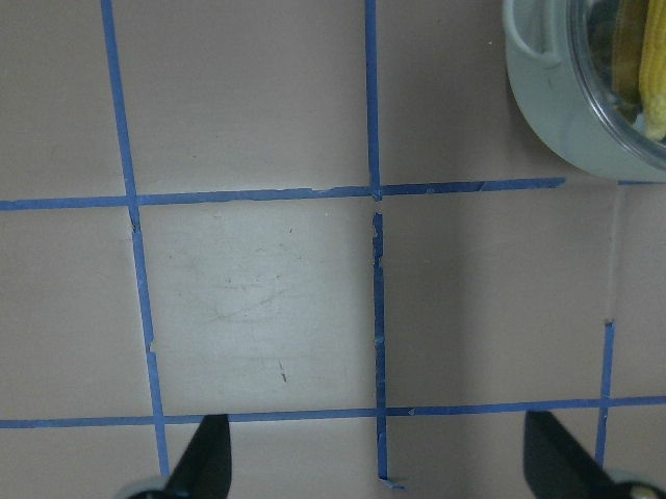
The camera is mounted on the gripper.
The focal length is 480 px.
the lid at (614, 33) depth from viewpoint: 0.390 m.
EE-frame delta to the corn at (646, 82): Right: 0.233 m / up: 0.166 m / forward: 0.244 m.
the lid at (614, 33) offset from gripper (L/R): Right: 0.212 m.
the lid at (614, 33) up/down offset (gripper frame): Up: 0.207 m.
